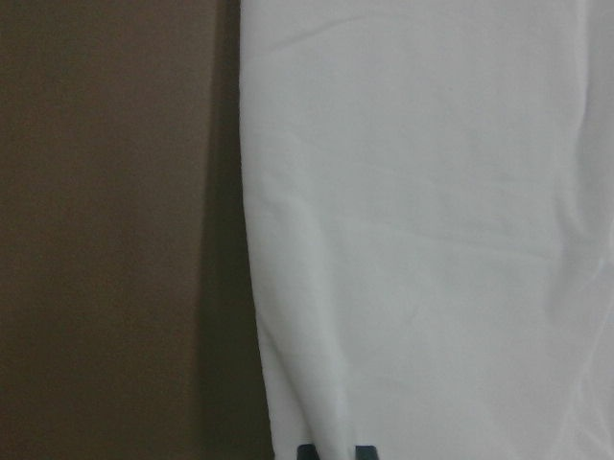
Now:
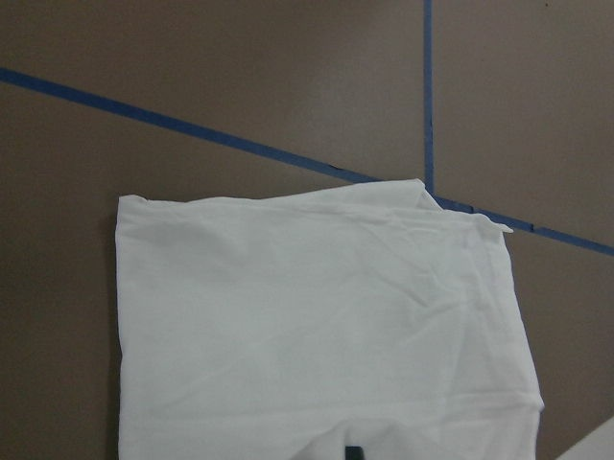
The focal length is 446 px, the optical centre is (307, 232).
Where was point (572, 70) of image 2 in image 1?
out of view
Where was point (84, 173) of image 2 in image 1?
out of view
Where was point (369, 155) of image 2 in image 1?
out of view
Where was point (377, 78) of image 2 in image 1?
out of view
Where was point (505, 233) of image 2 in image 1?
out of view
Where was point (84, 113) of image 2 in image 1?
out of view
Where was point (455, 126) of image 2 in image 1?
out of view
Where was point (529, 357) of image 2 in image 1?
out of view
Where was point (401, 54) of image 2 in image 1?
out of view
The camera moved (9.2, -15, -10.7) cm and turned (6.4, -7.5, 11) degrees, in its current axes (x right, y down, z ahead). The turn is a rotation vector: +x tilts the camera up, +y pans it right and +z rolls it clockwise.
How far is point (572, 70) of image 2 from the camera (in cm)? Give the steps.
Match in image 1: out of view, so can't triangulate
Depth: about 55.9 cm
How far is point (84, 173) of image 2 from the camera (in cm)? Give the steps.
Match in image 1: out of view, so can't triangulate
Depth: about 30.3 cm
